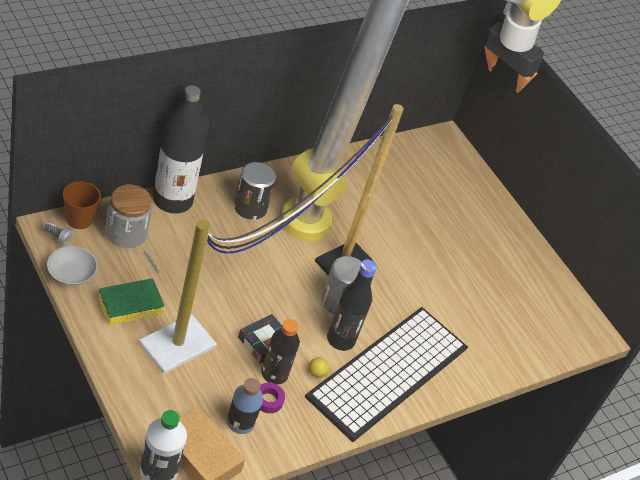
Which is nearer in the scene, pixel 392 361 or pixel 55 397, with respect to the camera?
pixel 392 361

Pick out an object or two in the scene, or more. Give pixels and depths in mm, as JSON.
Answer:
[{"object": "box", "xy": [208, 450], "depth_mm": 2129}, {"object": "jar", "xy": [128, 216], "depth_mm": 2382}]

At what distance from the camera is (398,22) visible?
2209 mm

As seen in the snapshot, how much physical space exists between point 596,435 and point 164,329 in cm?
169.6

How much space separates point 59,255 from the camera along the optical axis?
2.386 m

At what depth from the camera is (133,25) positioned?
4315 mm

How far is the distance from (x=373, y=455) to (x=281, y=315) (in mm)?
1019

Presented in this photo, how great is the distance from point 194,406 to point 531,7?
1.022m

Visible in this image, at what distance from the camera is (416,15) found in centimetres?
258.1

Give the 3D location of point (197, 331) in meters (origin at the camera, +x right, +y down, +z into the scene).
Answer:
(-0.239, 0.179, 2.335)

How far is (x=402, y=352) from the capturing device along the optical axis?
2.408 meters

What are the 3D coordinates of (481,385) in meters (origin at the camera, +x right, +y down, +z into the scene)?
(0.326, 0.294, 2.418)

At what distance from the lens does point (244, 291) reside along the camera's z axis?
2.447m

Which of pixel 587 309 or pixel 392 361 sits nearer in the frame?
pixel 392 361

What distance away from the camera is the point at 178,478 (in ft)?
6.984

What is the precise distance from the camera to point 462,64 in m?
2.796

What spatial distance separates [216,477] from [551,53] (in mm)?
3105
